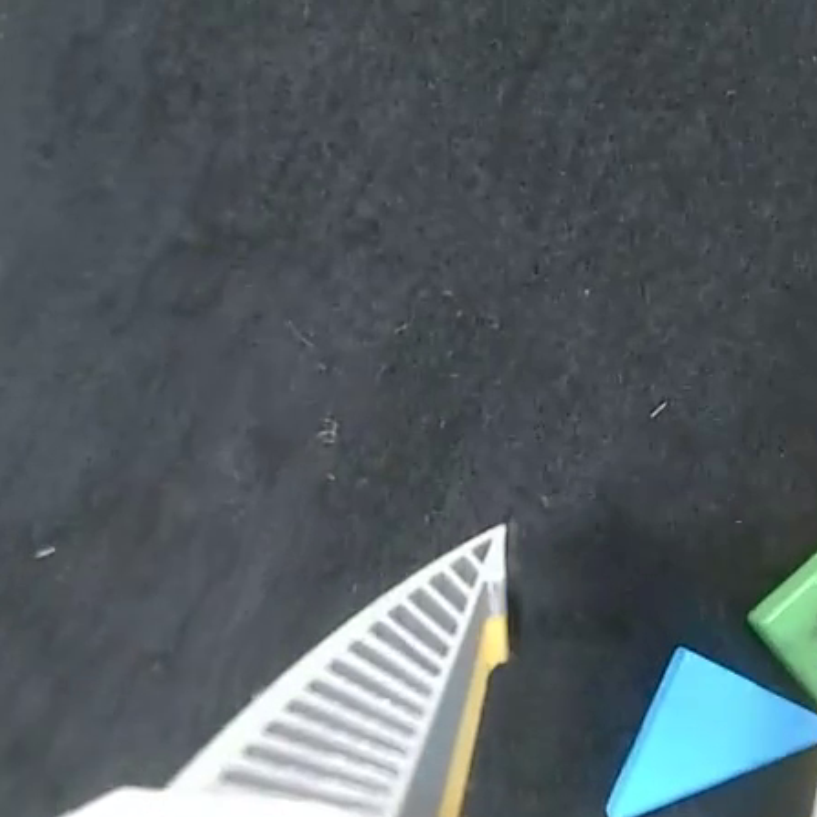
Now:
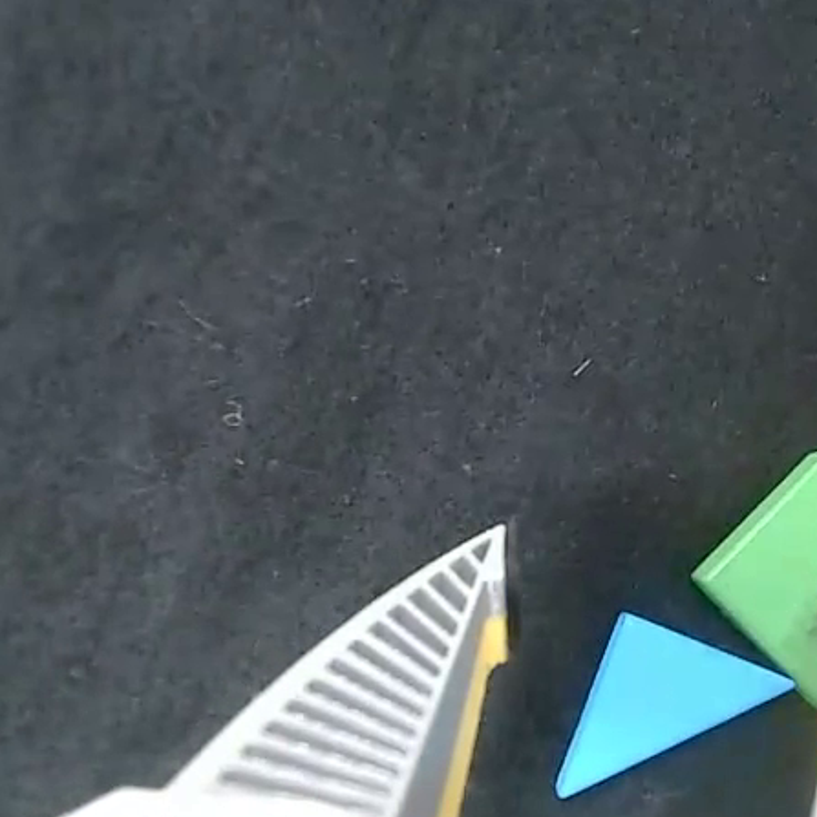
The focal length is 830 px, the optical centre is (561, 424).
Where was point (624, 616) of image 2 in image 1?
[680, 651]
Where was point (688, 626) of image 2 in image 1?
[741, 665]
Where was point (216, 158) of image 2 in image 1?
[329, 187]
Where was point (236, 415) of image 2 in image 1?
[331, 433]
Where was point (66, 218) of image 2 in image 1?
[184, 234]
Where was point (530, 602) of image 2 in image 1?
[594, 632]
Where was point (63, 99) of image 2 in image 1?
[188, 121]
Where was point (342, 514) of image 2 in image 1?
[422, 535]
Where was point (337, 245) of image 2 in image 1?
[435, 278]
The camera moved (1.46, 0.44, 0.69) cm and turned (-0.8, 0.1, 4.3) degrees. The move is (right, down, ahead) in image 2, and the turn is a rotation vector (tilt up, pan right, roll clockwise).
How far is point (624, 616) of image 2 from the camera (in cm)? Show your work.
In image 1: (680, 651)
Lens distortion: small
With the camera's turn undone = (680, 651) rotated by (0.8, -0.1, -4.3) degrees = (694, 629)
Shift in x = 694 - 624 = 70 px
Pixels from centre = 694 - 561 = 133 px
Depth = (focal length * move right - pixels from centre * move ahead) / shift = (830 * 1.46 - 133 * 0.69) / 70 = (1211.8 - 91.77) / 70 = 1120.03 / 70 = 16.0 cm
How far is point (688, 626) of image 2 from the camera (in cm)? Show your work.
In image 1: (741, 665)
Lens distortion: small
With the camera's turn undone = (741, 665) rotated by (0.8, -0.1, -4.3) degrees = (756, 638)
Shift in x = 756 - 688 = 68 px
Pixels from centre = 756 - 561 = 195 px
Depth = (focal length * move right - pixels from centre * move ahead) / shift = (830 * 1.46 - 195 * 0.69) / 68 = (1211.8 - 134.55) / 68 = 1077.25 / 68 = 15.8 cm
